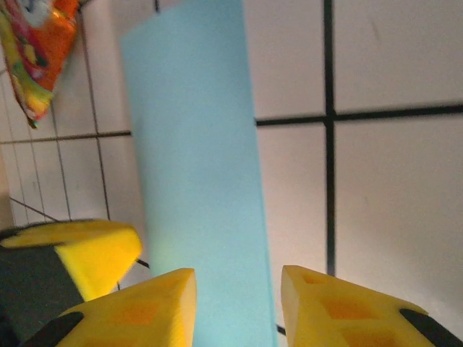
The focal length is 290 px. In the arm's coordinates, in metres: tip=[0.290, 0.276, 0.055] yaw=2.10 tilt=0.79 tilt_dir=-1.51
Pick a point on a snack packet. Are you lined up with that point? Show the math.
Snack packet: at (37, 28)
Spot straight below the gripper: (302, 244)
Offset right in the picture ≈ -0.204 m
Offset up in the picture ≈ 0.132 m
Picture right, in the arm's axes = (cos(yaw), sin(yaw)) = (cos(2.10), sin(2.10)) = (-0.505, 0.863)
Picture up, in the arm's axes = (-sin(yaw), cos(yaw)) = (-0.863, -0.505)
Move = offset right · picture right + offset up · picture up = -0.204 · (-0.505, 0.863) + 0.132 · (-0.863, -0.505) = (-0.011, -0.243) m
Target = tip + move = (0.290, 0.276) + (-0.011, -0.243) = (0.279, 0.033) m
Length of the move = √((-0.011)² + (-0.243)²) = 0.243 m
Lined up (within 0.02 m)? 0.243 ≥ 0.02, so no
